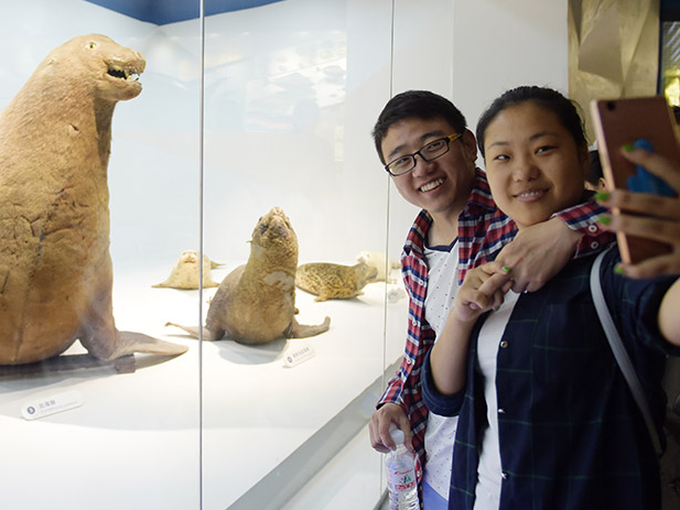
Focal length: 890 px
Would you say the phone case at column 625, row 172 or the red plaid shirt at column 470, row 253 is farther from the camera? red plaid shirt
